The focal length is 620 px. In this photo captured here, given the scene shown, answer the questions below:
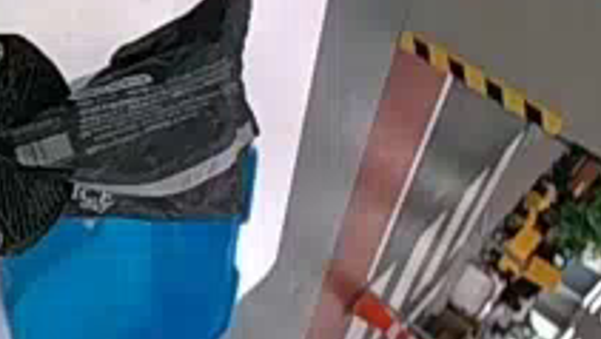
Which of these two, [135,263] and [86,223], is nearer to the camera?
[86,223]

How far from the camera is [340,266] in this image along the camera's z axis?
4.291 m

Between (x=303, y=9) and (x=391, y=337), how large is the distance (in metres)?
4.910

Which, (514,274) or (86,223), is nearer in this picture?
(86,223)

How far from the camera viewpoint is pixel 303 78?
69.0cm

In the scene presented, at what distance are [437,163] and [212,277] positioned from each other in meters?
4.176

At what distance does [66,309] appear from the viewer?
56.9cm

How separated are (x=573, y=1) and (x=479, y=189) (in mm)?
4486

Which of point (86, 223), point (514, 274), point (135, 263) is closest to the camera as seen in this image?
point (86, 223)

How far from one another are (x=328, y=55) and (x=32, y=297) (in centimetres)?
203.4

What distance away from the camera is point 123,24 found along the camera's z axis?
432 millimetres

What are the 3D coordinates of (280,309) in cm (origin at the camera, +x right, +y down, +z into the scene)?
(-12.9, 85.2, 381.3)

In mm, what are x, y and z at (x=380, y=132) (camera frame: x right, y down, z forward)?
(428, -205, 3391)

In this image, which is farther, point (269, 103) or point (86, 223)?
point (269, 103)

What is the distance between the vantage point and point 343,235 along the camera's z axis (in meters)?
3.938

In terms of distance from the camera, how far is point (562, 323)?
9519 mm

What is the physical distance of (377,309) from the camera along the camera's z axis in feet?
16.416

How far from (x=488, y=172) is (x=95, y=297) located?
6281 millimetres

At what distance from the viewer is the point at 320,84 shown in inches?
99.22

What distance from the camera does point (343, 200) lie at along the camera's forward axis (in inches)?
140.53

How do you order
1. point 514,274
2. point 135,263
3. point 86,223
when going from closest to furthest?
point 86,223, point 135,263, point 514,274

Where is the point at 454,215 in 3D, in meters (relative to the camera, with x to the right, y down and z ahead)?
(1.534, 0.453, 6.328)

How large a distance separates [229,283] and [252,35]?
0.272 m
